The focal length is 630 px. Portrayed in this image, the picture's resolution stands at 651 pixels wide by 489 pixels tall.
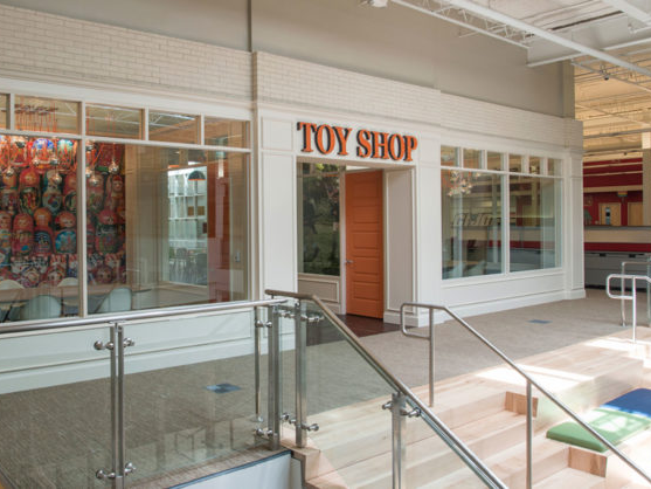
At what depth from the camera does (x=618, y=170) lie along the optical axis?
24.2 meters

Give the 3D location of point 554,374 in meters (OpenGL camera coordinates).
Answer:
(2.42, -1.38, -6.60)

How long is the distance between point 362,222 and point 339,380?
235 inches

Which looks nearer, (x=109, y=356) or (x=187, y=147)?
(x=109, y=356)

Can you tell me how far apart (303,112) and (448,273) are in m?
3.71

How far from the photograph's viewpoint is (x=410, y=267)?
9200 millimetres

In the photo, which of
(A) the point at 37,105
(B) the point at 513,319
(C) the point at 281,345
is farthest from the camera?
(B) the point at 513,319

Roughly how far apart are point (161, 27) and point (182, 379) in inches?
171

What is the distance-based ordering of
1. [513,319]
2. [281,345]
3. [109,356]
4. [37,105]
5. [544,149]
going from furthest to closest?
[544,149] > [513,319] > [37,105] > [281,345] > [109,356]

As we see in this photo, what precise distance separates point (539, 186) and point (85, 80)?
852 cm

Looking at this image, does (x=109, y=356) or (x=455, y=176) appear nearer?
(x=109, y=356)

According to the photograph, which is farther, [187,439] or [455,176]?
[455,176]

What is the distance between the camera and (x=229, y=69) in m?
7.16

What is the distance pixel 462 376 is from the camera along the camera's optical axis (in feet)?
21.0

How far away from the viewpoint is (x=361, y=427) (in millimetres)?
4053

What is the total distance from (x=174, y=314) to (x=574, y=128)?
35.3 feet

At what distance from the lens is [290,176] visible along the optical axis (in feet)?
25.0

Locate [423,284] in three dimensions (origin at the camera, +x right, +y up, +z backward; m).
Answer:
(1.45, -0.59, -9.26)

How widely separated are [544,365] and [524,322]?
111 inches

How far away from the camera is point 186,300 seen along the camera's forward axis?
7.01m

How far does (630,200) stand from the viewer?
24.0 m

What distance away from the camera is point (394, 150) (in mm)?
8834

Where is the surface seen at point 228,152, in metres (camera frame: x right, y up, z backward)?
(-1.11, 1.05, -7.24)
